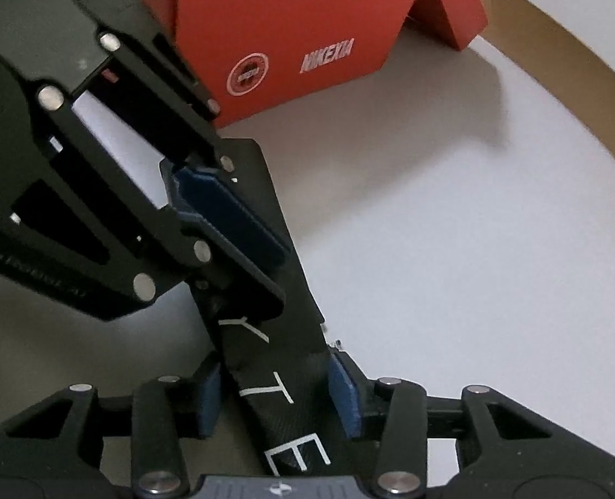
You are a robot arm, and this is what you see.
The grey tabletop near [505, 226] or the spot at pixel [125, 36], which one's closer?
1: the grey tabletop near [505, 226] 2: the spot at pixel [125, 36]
2: the spot at pixel [125, 36]
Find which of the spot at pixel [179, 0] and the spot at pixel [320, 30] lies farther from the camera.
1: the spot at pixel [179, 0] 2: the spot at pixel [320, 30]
2: the spot at pixel [320, 30]
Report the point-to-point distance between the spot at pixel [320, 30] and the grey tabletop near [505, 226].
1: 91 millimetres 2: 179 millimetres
2: 179 millimetres
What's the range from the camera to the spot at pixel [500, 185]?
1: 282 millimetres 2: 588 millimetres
1: 282 millimetres
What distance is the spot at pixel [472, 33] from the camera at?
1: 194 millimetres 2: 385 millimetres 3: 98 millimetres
2: 385 millimetres
